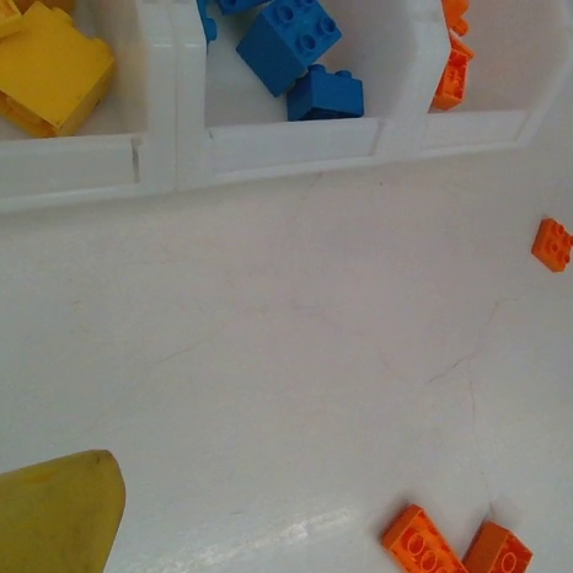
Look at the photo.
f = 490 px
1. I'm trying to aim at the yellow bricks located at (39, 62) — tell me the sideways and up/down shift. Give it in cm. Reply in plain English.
To center the yellow bricks located at (39, 62) on the tool axis, the gripper moves 12.2 cm to the left and 7.3 cm up.
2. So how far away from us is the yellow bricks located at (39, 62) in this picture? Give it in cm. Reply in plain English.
The image puts the yellow bricks located at (39, 62) at a depth of 18.2 cm.
